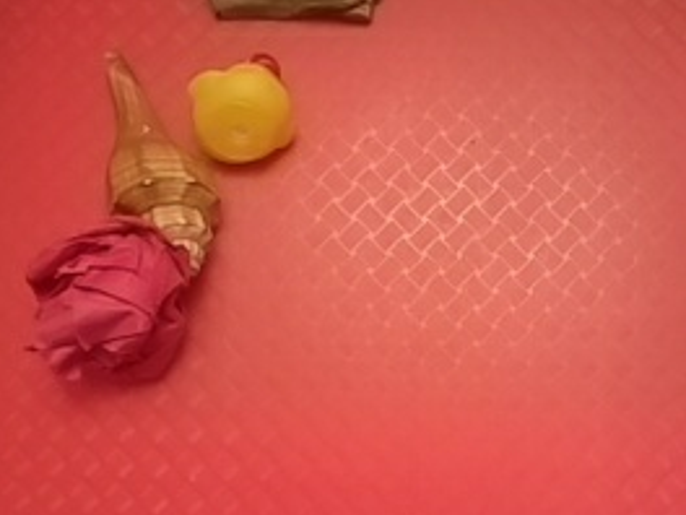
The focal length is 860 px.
| distance camera to pixel (126,381) | 29 cm |
| pixel (258,170) distance to camera | 30 cm |
| pixel (541,355) z distance from camera | 28 cm |
| depth to pixel (6,500) | 28 cm |
| sensor-to-pixel (679,261) distance | 28 cm |
| pixel (388,193) z-depth | 29 cm |
